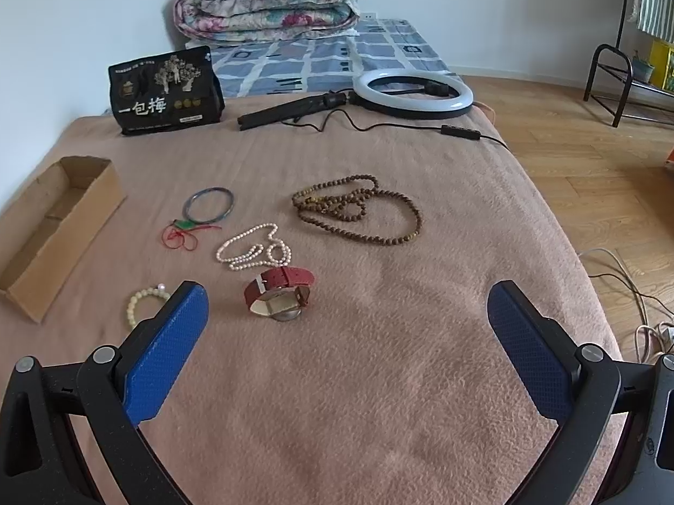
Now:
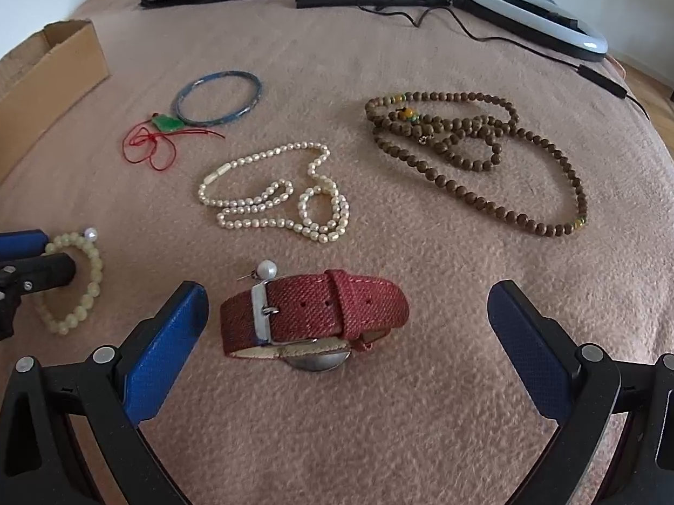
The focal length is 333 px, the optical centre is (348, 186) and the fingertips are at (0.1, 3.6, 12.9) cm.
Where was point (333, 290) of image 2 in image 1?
[283, 272]
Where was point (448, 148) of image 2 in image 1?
[337, 212]
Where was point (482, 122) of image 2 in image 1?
[354, 194]
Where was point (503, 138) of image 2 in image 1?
[370, 199]
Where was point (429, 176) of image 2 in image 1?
[326, 229]
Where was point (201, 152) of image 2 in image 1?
[211, 238]
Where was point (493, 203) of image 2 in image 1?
[360, 234]
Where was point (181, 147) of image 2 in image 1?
[198, 236]
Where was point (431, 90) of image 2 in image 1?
[328, 180]
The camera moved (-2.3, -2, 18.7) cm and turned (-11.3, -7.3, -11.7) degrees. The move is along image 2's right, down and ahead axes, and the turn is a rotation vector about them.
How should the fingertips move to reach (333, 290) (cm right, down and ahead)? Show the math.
Same point in image 1: (283, 272)
Lens distortion: small
With the camera's turn undone = (283, 272) rotated by (11.3, 7.3, 11.7) degrees = (318, 194)
Disparity in y = 194 - 290 = -96 px
Pixels from centre = 194 - 186 = 8 px
Depth = (focal length * move down - pixels from centre * move ahead) / disparity = (333 * (-2) - 8 * 18.7) / (-96) = (-666 - 149.6) / (-96) = -815.6 / (-96) = 8.5 cm
Right of the camera = (x - centre x) * depth / focal length = (333 - 348) * 8.5 / 333 = -0.4 cm
Down from the camera = (y - centre y) * depth / focal length = (290 - 186) * 8.5 / 333 = 2.7 cm
Offset = (right, down, depth) - fingertips = (-0.4, 2.7, 8.5) - (0.1, 3.6, 12.9) = (-0.5, -0.9, -4.4) cm
Between the fingers? no
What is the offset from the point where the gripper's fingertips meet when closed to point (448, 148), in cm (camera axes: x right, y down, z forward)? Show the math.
Same point in image 1: (337, 212)
Lens distortion: small
With the camera's turn undone = (337, 212) rotated by (11.3, 7.3, 11.7) degrees = (381, 148)
Disparity in x = 381 - 448 = -67 px
Pixels from centre = 381 - 348 = 33 px
Depth = (focal length * move right - pixels from centre * move ahead) / disparity = (333 * (-2.3) - 33 * 18.7) / (-67) = (-765.9 - 617.1) / (-67) = -1383 / (-67) = 20.6 cm
Right of the camera: about 6.4 cm
Down from the camera: about -2.5 cm
Offset = (right, down, depth) - fingertips = (6.4, -2.5, 20.6) - (0.1, 3.6, 12.9) = (6.3, -6.1, 7.7) cm
Between the fingers? no
